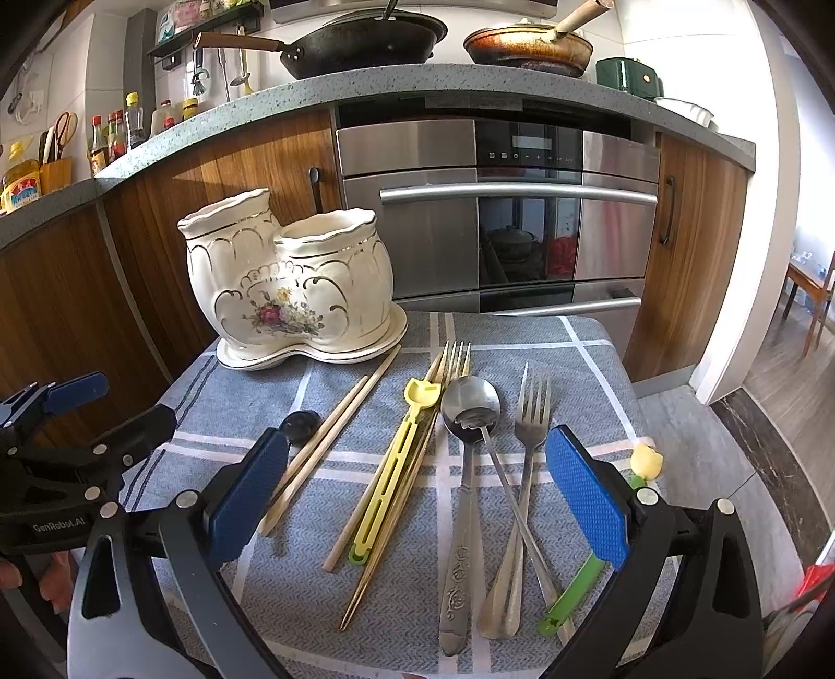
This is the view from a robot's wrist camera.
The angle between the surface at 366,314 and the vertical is 12°.
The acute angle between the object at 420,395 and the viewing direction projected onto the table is 20°.
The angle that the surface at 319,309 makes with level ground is 88°.
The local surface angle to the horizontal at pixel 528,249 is 90°.
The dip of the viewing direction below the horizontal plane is 35°.
